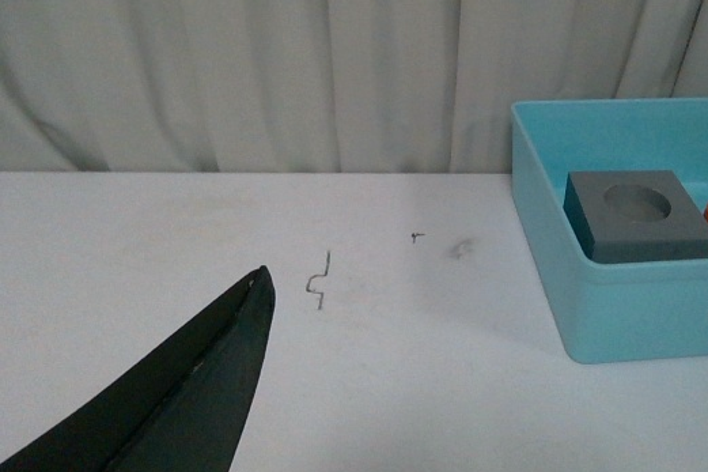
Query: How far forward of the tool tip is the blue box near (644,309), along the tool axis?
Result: The remaining forward travel before the fingers are even with the blue box near (644,309) is 7.2 in.
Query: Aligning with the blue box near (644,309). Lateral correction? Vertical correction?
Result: Aligning the claw with the blue box near (644,309) in the tool frame takes 5.1 in to the right and 7.6 in down.
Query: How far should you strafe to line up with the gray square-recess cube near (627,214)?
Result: The TCP must translate sideways to align with the gray square-recess cube near (627,214), by 5.7 in to the right.
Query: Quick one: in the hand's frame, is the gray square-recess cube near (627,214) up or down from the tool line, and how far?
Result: In the tool frame, the vertical correction needed to align with the gray square-recess cube near (627,214) is 7.2 in down.
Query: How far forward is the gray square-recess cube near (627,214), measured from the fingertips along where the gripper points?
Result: Ignoring sideways offset, the gray square-recess cube near (627,214) is ahead of the fingertips along the gripper's pointing direction by 10.7 in.
